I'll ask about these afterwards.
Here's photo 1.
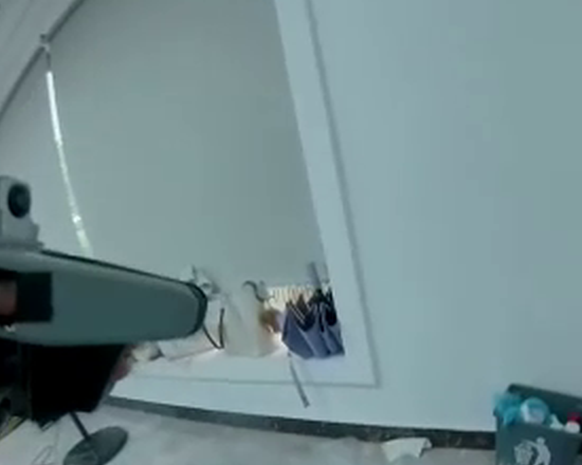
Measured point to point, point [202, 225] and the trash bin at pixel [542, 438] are 149 centimetres apart.
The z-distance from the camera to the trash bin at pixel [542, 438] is 52 centimetres.
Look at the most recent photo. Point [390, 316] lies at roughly 95 centimetres from the camera.
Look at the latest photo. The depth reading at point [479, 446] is 83 centimetres.
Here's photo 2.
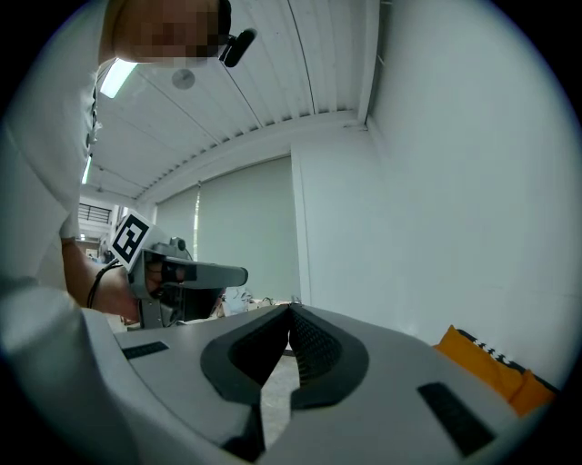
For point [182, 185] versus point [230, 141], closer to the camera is point [230, 141].
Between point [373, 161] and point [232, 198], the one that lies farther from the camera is point [232, 198].
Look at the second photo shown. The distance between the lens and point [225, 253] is 176 centimetres.
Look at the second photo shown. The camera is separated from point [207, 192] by 202 centimetres.
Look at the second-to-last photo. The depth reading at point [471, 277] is 82 centimetres.
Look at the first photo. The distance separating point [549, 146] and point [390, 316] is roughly 67 centimetres.
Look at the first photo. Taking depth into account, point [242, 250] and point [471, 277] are 91 centimetres apart.
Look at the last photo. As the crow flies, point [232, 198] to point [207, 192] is 59 centimetres.
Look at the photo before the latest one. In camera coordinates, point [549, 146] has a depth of 69 centimetres.
